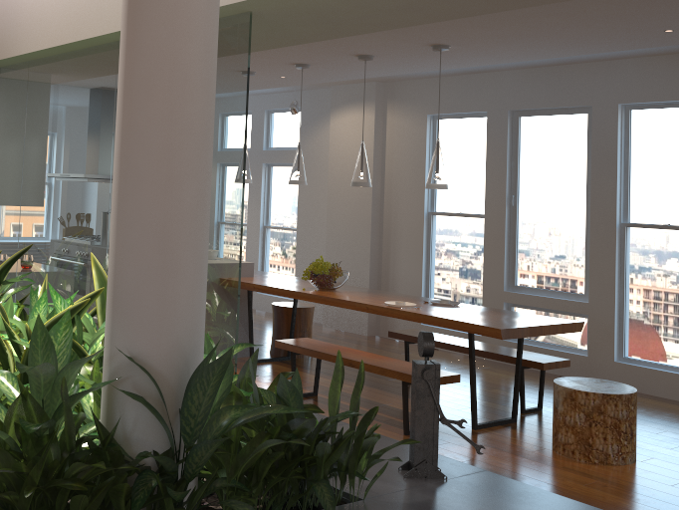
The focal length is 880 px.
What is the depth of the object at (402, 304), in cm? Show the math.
Edge pixels: (384, 303), (416, 305)
Actual span ≈ 22.9 cm
Span in the image = √((416 − 384)² + (305 − 303)²) = 32 px
Distance = focal length × actual span / span in the image = 880 × 22.9 / 32 = 629.8 cm
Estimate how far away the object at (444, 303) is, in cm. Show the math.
Edge pixels: (429, 302), (459, 304)
Actual span ≈ 21.8 cm
Span in the image = √((459 − 429)² + (304 − 302)²) = 30 px
Distance = focal length × actual span / span in the image = 880 × 21.8 / 30 = 639.5 cm
